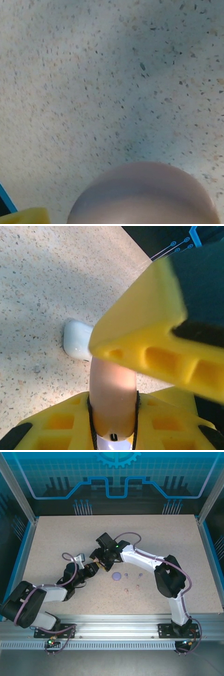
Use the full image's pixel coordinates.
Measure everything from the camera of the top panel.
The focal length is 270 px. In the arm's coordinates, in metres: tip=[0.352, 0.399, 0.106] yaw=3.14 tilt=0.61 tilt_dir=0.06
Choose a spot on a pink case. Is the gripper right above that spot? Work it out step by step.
Pink case: at (143, 221)
Where the gripper would land: (148, 221)
Error right in the image ≈ 0.005 m
Error up in the image ≈ 0.011 m
Image right, in the arm's axes = (cos(yaw), sin(yaw)) = (cos(3.14), sin(3.14)) = (-1.000, 0.002)
Image up, in the arm's axes = (-sin(yaw), cos(yaw)) = (-0.002, -1.000)
Move = error right × image right + error up × image up = 0.005 × (-1.000, 0.002) + 0.011 × (-0.002, -1.000) = (-0.005, -0.011) m
New position = tip + move = (0.352, 0.399) + (-0.005, -0.011) = (0.347, 0.388) m
Distance to move = √((-0.005)² + (-0.011)²) = 0.012 m
Lined up (within 0.02 m)? 0.012 < 0.02, so yes
